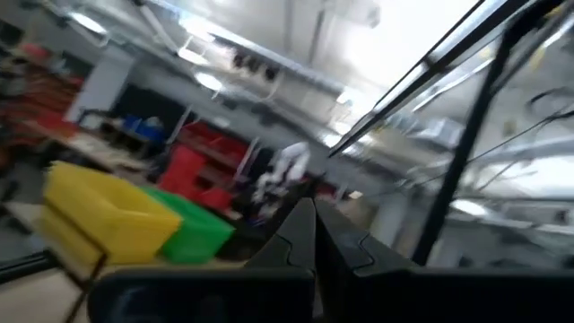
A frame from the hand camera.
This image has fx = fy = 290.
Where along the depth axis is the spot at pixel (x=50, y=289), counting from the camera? Roughly 48 cm.
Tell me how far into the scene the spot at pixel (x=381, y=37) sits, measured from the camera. Its depth is about 218 cm.
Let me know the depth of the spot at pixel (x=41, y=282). Maybe 49 cm.
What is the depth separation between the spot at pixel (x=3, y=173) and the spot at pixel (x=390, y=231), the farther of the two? It's 103 cm farther away.
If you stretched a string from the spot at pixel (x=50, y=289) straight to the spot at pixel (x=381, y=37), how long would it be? Roughly 234 cm in a straight line.
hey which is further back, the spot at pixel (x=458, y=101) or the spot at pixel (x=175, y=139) Looks like the spot at pixel (x=175, y=139).
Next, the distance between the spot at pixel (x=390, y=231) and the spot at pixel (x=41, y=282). 396 cm or so.
